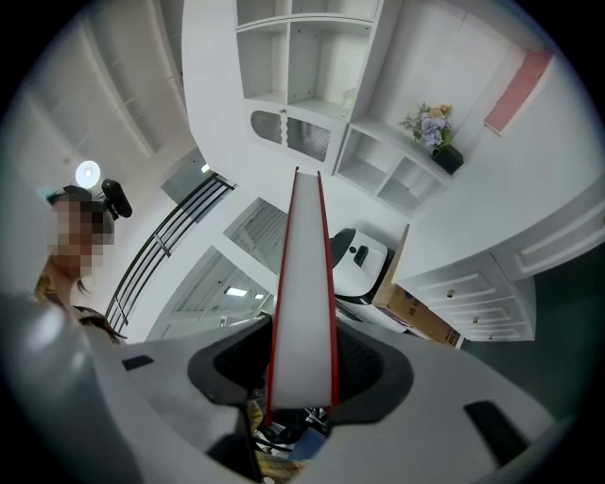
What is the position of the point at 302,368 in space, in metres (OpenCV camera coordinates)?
(-0.001, 0.079, 0.075)

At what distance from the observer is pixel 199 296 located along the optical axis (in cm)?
230.8

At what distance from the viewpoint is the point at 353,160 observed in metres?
0.770

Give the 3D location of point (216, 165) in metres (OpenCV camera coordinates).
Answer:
(-1.379, -1.274, 1.913)

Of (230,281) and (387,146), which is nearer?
(387,146)

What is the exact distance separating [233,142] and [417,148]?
1641 millimetres

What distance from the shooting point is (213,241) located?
1736mm

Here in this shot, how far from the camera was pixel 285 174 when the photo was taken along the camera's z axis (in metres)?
1.303

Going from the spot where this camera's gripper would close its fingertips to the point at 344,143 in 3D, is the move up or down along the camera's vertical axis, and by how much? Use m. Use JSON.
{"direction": "up", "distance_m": 0.515}

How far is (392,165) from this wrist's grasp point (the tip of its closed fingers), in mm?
686

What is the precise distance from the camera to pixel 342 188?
105.4cm

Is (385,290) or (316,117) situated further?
(385,290)

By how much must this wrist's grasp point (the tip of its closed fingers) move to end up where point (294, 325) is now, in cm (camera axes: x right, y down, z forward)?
(0.1, 0.2, -1.5)

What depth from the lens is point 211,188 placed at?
2.426 meters

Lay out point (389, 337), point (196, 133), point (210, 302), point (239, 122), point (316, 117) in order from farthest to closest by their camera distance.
point (210, 302) → point (196, 133) → point (239, 122) → point (316, 117) → point (389, 337)

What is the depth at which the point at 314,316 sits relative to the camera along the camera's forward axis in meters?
0.096

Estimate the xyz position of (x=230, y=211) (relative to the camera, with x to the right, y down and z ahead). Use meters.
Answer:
(-1.078, -0.505, 1.949)

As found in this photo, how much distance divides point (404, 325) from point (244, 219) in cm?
223.8

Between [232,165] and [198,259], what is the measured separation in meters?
1.343

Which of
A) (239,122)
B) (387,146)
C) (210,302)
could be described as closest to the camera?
(387,146)

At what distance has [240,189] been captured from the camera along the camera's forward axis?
83.38 inches

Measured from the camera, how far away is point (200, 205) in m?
2.303

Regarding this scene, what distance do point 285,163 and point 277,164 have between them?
0.376 feet

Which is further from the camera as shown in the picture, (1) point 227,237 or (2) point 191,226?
(2) point 191,226

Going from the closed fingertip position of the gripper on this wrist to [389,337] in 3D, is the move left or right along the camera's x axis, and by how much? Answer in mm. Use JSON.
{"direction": "right", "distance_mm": 56}

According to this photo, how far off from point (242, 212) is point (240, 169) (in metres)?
0.599

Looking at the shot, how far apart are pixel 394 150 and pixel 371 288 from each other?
0.836 meters
